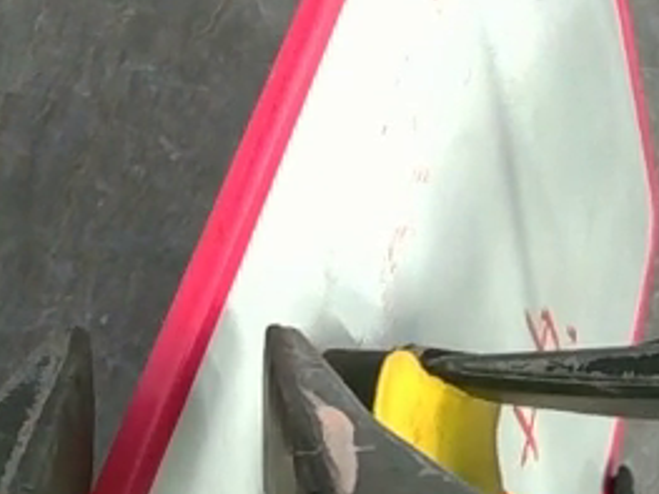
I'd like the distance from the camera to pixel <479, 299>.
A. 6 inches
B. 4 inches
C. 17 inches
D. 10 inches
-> D
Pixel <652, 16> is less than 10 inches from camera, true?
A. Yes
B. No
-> B
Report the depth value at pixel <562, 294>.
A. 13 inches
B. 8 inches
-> A
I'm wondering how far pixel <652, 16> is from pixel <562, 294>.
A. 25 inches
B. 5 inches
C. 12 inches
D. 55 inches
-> C
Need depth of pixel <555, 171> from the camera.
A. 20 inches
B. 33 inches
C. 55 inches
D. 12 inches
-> D
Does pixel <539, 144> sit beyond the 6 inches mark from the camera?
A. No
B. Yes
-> B
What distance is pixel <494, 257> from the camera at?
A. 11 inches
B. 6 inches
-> A
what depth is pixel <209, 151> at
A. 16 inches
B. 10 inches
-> A
